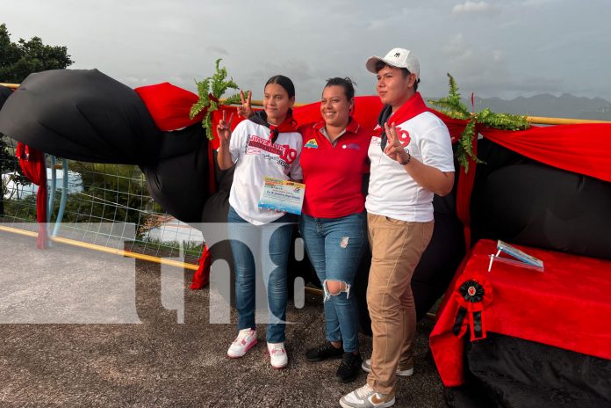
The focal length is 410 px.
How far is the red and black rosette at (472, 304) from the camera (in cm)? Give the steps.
Endpoints: (482, 276), (471, 340)
True size ≈ 26.2 cm
Size in pixels = √((482 - 471)² + (340 - 276)²) = 65 px
Distance from the camera = focal length · true size / size in pixels = 410 · 26.2 / 65 = 165.3 cm
